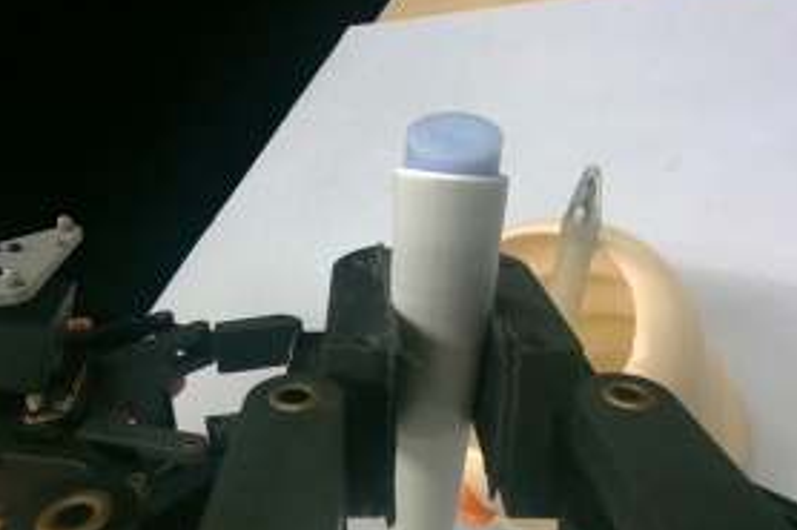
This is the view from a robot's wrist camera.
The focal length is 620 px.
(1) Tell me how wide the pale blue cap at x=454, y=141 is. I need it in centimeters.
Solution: 1.2 centimeters
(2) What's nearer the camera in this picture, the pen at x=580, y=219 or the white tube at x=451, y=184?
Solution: the white tube
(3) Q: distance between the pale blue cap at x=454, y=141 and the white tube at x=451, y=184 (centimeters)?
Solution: 0.6 centimeters
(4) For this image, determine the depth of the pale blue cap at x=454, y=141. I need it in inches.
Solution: 3.2 inches
